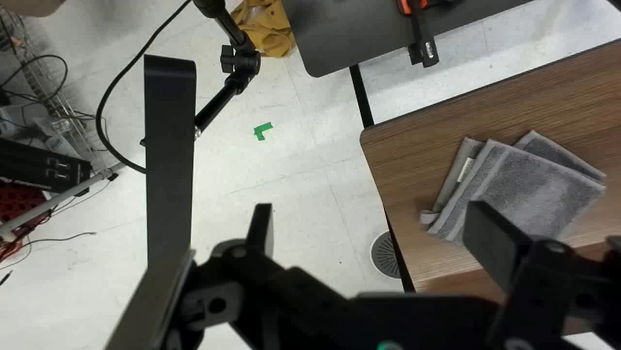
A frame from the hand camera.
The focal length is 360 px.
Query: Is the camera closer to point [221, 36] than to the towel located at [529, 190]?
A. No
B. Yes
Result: A
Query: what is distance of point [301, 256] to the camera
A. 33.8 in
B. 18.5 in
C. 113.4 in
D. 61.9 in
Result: D
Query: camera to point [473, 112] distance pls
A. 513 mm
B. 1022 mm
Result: A
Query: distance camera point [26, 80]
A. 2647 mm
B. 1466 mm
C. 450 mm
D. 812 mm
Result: B
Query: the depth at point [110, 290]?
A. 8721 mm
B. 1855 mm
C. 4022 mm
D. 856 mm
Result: B
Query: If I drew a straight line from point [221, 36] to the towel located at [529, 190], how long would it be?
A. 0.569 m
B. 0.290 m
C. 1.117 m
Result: C
